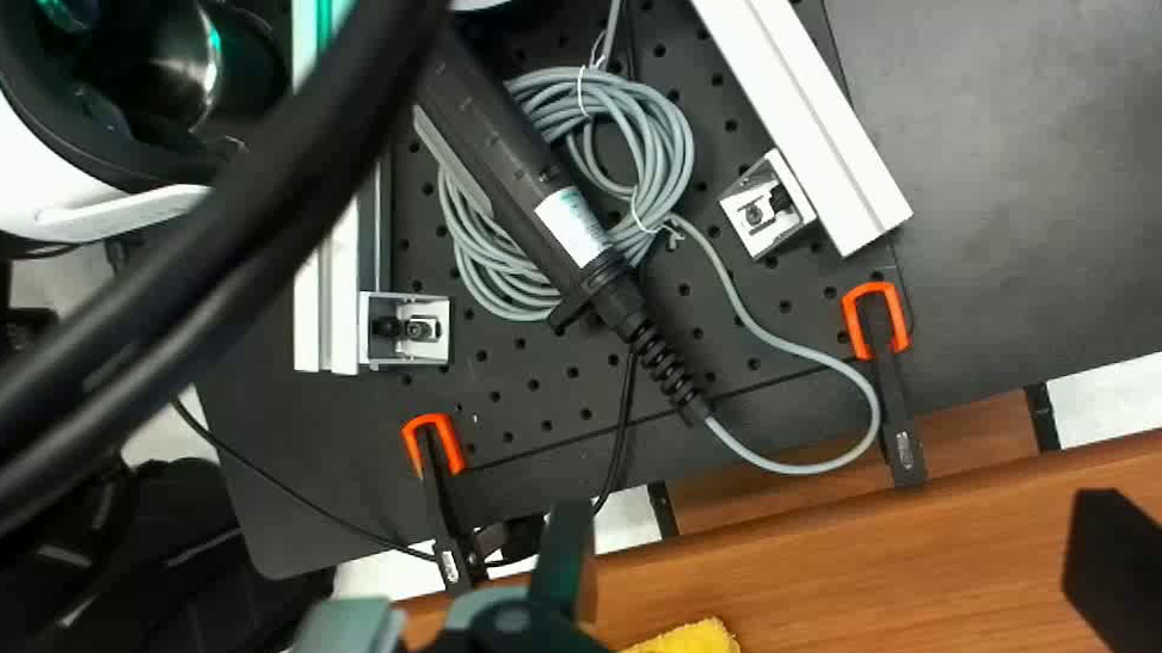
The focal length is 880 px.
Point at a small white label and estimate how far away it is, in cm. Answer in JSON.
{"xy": [565, 213], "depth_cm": 45.3}
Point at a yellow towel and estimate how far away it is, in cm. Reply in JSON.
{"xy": [702, 652], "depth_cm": 46.3}
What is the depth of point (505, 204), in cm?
45.7
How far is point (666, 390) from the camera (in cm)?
48.3
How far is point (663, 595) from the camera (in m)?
0.485
